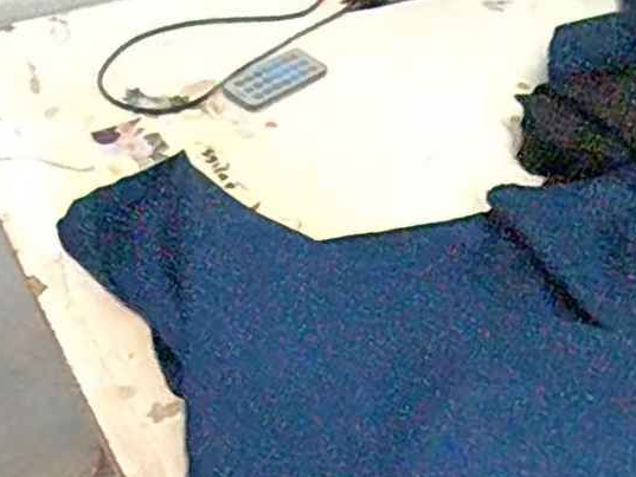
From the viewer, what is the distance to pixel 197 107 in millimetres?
596

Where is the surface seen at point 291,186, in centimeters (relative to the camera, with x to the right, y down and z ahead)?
(-1.9, -3.8, 56.1)

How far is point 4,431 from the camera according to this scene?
3.455ft

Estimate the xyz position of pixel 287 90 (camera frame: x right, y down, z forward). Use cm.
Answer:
(-2.4, -11.7, 61.6)

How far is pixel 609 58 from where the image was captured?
0.582 metres

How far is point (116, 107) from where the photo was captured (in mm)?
593

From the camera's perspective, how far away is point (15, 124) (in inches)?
22.45

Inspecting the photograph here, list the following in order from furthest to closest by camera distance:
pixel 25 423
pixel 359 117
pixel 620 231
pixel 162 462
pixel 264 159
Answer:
1. pixel 25 423
2. pixel 359 117
3. pixel 264 159
4. pixel 620 231
5. pixel 162 462

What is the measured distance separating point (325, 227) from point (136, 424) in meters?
0.198

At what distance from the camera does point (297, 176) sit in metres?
0.571

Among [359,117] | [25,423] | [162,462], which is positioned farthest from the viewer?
[25,423]

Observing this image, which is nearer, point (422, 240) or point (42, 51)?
point (422, 240)

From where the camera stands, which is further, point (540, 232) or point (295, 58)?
point (295, 58)

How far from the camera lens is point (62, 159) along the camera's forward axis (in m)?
0.543

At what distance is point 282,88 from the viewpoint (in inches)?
24.22

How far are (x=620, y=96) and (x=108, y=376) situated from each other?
398 mm

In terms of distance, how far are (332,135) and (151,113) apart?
0.140m

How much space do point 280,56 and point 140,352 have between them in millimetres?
298

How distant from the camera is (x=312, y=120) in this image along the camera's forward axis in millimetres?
611

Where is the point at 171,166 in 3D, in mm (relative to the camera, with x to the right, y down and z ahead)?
(-99, -49, 525)

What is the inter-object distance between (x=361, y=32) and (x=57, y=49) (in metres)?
0.254

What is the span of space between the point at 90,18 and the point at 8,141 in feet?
0.528

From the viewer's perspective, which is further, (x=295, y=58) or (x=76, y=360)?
(x=295, y=58)
